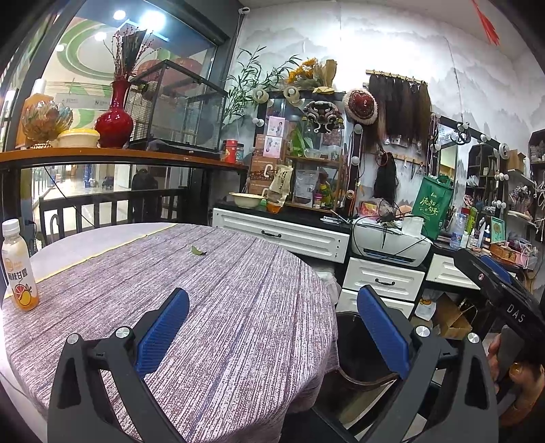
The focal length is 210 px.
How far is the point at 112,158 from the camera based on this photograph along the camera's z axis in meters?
0.577

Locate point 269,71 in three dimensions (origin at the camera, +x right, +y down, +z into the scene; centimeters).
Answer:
(-3.1, -121.8, 128.6)

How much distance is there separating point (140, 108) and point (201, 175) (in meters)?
0.836

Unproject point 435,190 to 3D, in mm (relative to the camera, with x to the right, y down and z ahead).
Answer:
(866, -205, 854)

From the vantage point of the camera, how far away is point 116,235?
1.753ft

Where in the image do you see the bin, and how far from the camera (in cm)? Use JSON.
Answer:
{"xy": [361, 358], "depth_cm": 55.0}

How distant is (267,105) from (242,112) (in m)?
0.233

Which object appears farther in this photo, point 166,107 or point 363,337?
point 166,107

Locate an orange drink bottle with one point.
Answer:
[19, 269]

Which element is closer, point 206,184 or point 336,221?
point 336,221

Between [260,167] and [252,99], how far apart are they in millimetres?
593

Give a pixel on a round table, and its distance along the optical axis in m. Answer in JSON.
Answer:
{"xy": [221, 307], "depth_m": 0.322}

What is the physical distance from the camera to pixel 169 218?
1.649 meters

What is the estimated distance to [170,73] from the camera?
0.780m

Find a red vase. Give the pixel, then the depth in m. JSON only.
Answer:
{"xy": [114, 119], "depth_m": 0.695}

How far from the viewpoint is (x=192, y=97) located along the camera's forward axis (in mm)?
1268

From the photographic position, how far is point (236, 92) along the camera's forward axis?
54.98 inches

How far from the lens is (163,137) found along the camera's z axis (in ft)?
3.107

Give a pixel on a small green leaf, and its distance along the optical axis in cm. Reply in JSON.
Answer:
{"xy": [198, 251], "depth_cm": 53.1}

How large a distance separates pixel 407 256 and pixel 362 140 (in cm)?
76.7

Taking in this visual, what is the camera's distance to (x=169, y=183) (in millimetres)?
1741

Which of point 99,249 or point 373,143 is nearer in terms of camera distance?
point 99,249
